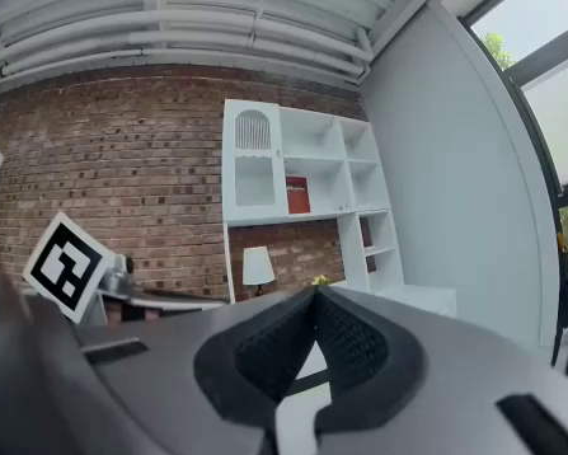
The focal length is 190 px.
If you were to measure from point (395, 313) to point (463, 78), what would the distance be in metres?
1.515

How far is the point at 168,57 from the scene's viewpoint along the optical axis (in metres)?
1.095

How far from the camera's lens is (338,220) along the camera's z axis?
125.1 centimetres

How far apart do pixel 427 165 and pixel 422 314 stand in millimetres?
1433

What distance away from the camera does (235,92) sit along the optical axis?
127.7cm

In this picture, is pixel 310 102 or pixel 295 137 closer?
pixel 295 137

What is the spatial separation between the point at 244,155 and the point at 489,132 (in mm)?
1376

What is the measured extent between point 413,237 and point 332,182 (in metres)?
0.764

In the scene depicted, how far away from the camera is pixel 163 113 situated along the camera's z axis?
1.122 meters

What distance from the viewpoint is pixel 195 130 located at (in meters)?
1.173

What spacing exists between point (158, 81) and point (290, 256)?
163.7cm

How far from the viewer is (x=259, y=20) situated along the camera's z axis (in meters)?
0.879

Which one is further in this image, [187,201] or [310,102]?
[310,102]

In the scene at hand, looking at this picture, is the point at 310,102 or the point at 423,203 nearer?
the point at 423,203

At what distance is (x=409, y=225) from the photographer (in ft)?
4.208

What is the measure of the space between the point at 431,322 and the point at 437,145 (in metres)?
1.428

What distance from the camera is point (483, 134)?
0.643 meters

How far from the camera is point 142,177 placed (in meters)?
1.071

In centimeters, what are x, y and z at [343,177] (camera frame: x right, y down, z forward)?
(36.3, -30.3, 110.0)

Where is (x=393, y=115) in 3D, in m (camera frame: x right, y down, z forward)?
(0.905, -0.932, 1.256)

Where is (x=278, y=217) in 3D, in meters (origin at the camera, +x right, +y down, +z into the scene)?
(-0.026, -0.046, 0.951)
